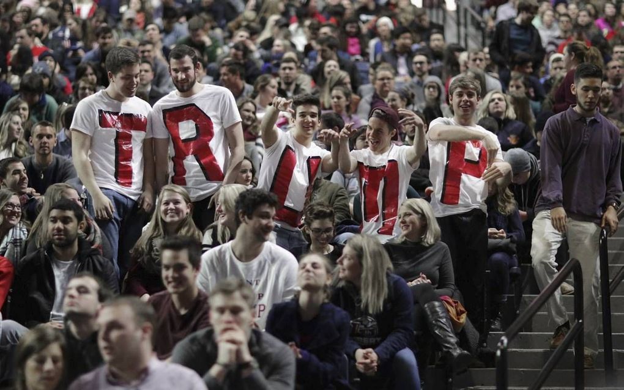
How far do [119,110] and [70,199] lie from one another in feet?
4.58

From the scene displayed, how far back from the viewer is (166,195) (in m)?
15.5

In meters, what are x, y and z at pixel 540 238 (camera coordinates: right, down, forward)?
(1.73, 0.33, 17.09)

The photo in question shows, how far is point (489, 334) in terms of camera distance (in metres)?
17.2

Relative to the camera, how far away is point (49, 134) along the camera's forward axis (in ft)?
63.1

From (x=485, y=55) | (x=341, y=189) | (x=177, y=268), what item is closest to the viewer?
(x=177, y=268)

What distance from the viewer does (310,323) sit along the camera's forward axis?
43.1 feet

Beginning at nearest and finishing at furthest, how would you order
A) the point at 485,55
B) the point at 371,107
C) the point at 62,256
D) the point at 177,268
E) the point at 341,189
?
the point at 177,268 → the point at 62,256 → the point at 341,189 → the point at 371,107 → the point at 485,55

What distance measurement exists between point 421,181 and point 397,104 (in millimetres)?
3674

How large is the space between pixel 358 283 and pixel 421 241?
6.48 feet

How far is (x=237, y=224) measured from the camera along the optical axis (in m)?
14.5

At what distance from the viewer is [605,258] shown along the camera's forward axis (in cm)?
1577

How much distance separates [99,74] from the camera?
84.2 feet

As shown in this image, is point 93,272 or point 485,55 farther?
point 485,55

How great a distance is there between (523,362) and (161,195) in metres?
3.12

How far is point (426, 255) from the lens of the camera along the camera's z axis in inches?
634

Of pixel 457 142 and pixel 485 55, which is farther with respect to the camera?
pixel 485 55

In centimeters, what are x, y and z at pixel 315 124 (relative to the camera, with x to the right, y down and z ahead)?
(3, -53, 1705)

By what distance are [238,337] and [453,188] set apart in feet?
19.3

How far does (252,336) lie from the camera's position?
11.8 meters

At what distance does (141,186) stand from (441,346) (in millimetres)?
2888

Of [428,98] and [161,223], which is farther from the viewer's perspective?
[428,98]

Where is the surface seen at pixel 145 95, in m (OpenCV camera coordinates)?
(-1.78, -1.07, 24.05)
